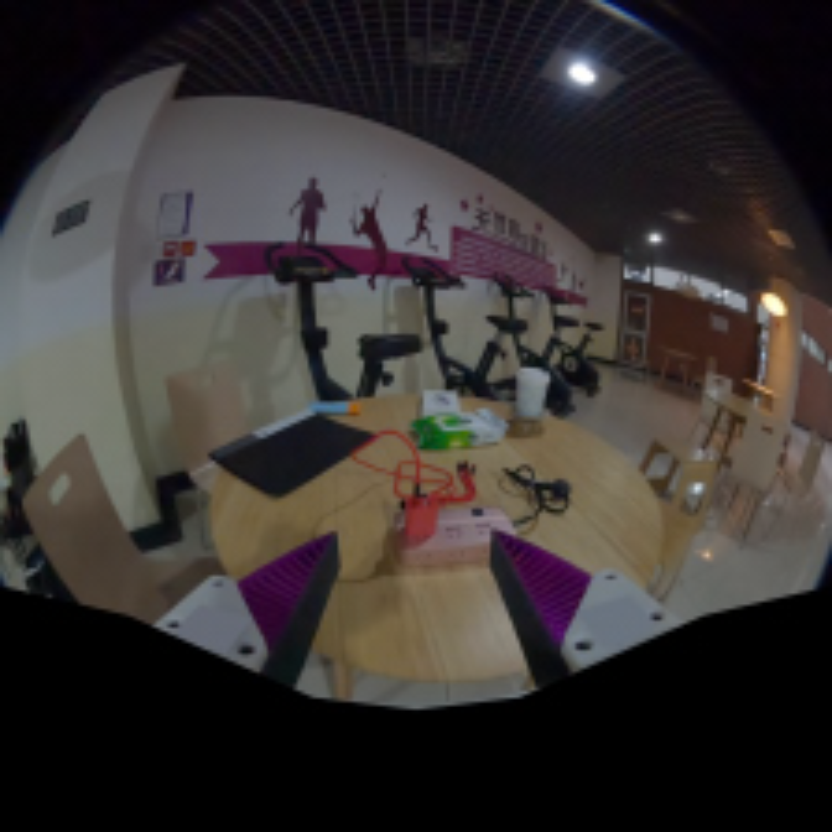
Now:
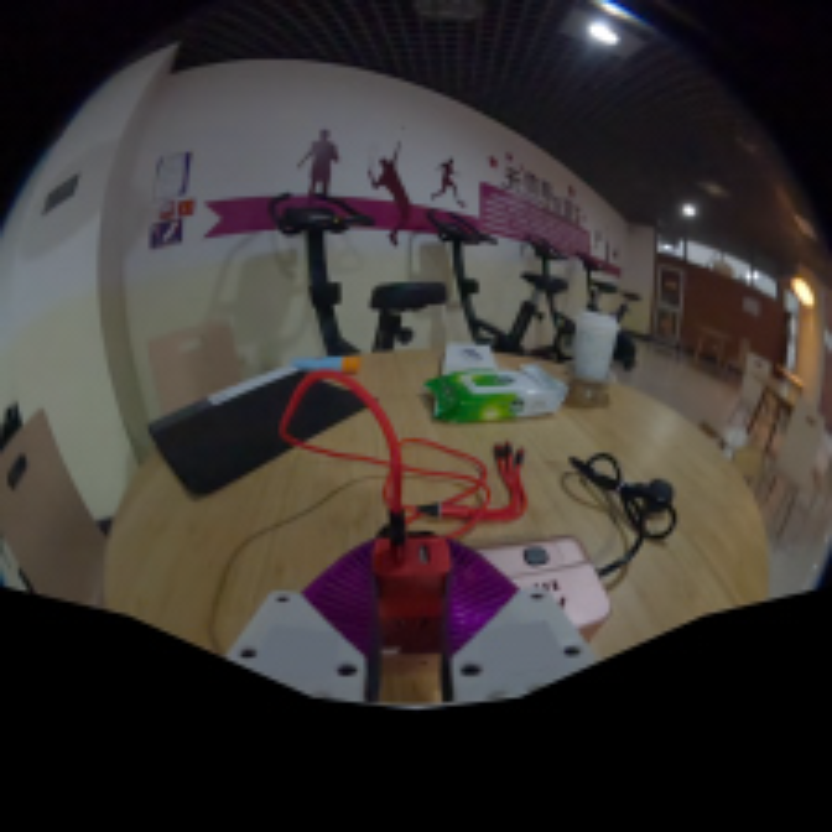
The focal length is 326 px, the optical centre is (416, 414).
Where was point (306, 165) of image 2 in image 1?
[295, 213]
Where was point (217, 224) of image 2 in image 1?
[216, 266]
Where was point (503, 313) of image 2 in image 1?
[470, 351]
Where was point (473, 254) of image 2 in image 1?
[443, 297]
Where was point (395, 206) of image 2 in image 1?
[374, 252]
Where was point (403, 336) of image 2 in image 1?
[385, 379]
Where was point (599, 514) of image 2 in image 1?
[520, 499]
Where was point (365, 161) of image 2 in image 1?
[349, 209]
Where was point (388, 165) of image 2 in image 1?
[368, 213]
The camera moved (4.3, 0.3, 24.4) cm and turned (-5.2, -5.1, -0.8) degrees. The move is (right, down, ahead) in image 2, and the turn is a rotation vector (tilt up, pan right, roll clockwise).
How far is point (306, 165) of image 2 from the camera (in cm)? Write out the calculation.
Match in image 1: (295, 213)
Lens distortion: too large to triangulate
Depth by eye ≈ 142.3 cm
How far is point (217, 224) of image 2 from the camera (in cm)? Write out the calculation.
Match in image 1: (216, 266)
Lens distortion: too large to triangulate
Depth by eye ≈ 127.3 cm
